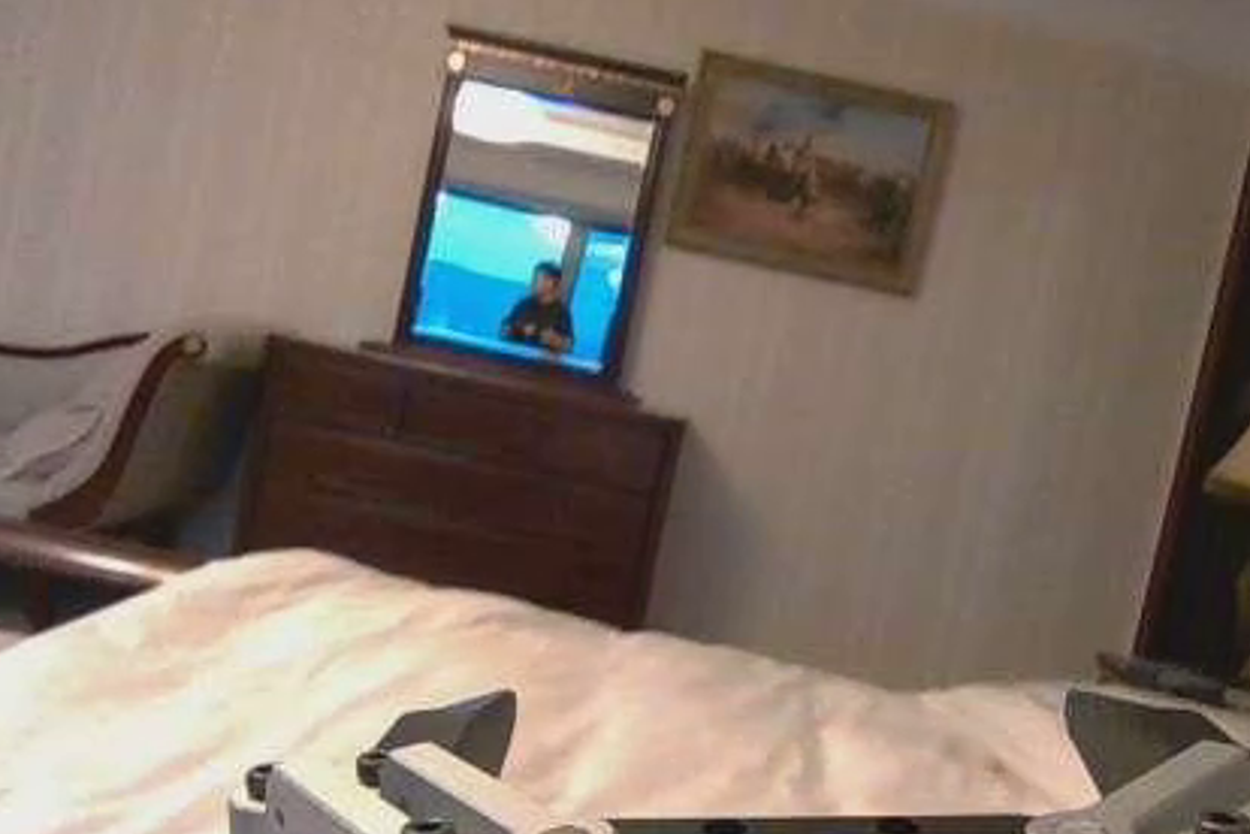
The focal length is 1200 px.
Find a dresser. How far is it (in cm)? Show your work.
Position in the image: (427, 469)
Edges: (255, 435), (664, 518)
Span in the image = sqrt((664 - 255)^2 + (518 - 435)^2) = 417 px
Actual span: about 110.5 cm
Depth = focal length * actual span / span in the image = 1200 * 110.5 / 417 = 318.0 cm
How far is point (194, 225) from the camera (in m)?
3.583
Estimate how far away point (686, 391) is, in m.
3.674
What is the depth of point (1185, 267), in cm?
371.2
